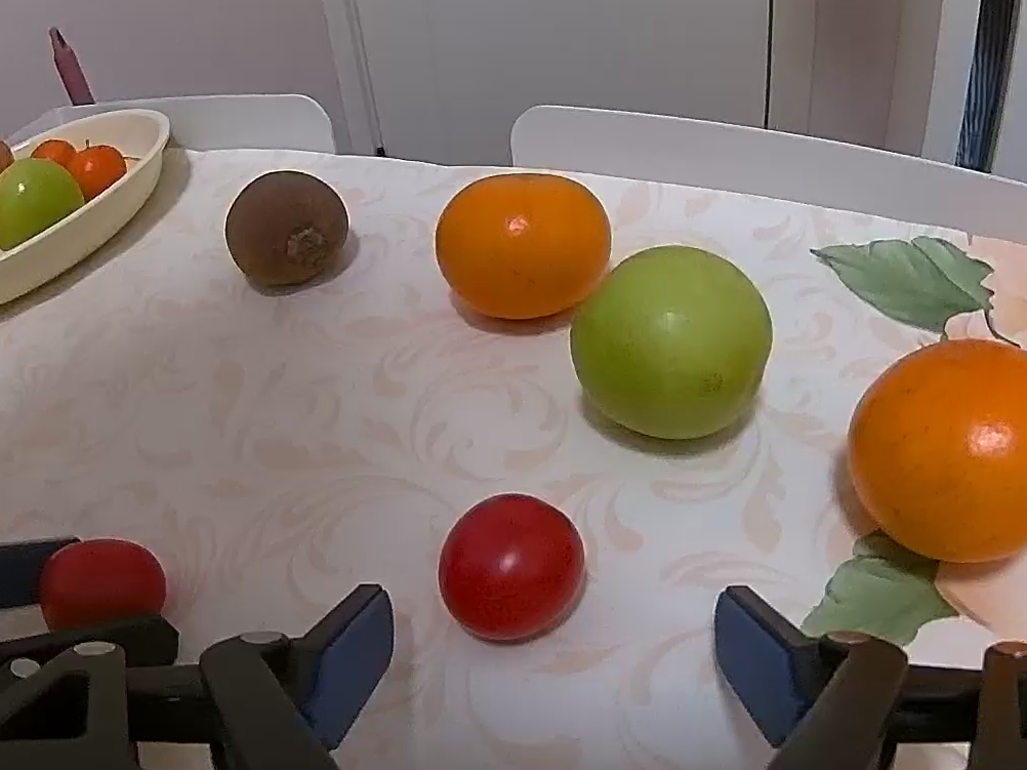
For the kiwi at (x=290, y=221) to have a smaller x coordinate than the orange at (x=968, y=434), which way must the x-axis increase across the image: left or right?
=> Right.
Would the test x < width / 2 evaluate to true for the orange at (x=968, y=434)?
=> No.
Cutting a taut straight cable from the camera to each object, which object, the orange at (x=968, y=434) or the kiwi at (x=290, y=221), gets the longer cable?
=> The kiwi.
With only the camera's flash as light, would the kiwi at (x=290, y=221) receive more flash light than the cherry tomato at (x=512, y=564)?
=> No.
